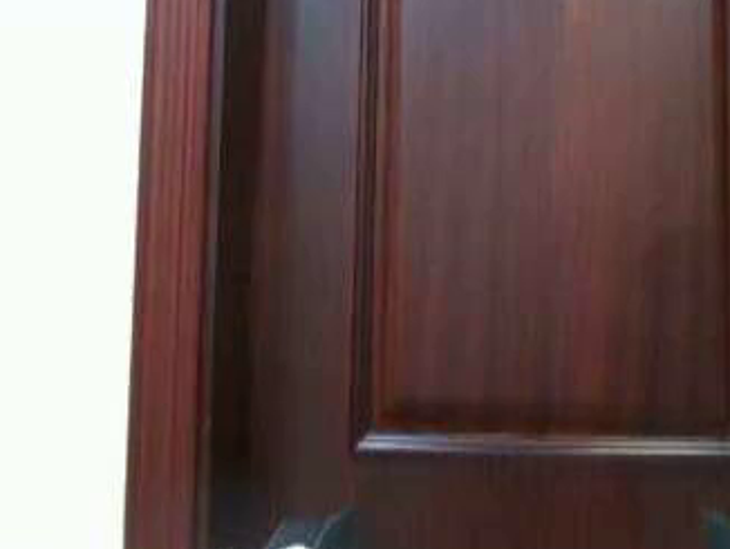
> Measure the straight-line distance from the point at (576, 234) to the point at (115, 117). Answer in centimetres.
Roughly 49.3 cm.
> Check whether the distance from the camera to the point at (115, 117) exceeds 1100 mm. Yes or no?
no
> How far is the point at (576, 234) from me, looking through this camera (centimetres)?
I'd say 78.3 cm.
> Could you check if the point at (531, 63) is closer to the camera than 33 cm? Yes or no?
no
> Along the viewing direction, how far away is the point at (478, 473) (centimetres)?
77.7 cm, roughly.
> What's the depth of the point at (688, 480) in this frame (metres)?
Maybe 0.729 m.
